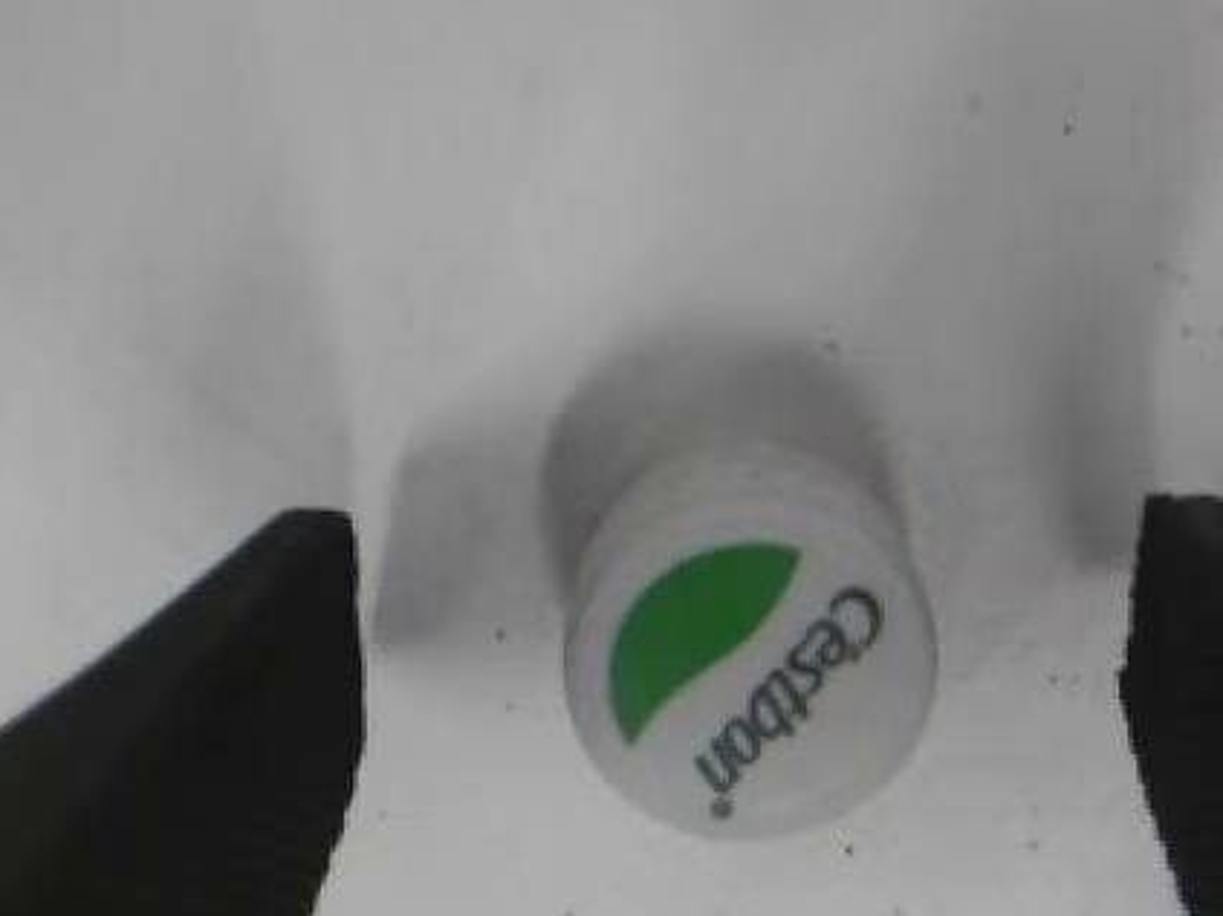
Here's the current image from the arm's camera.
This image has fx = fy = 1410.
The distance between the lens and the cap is 11.2 cm.
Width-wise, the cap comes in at 2.9 cm.
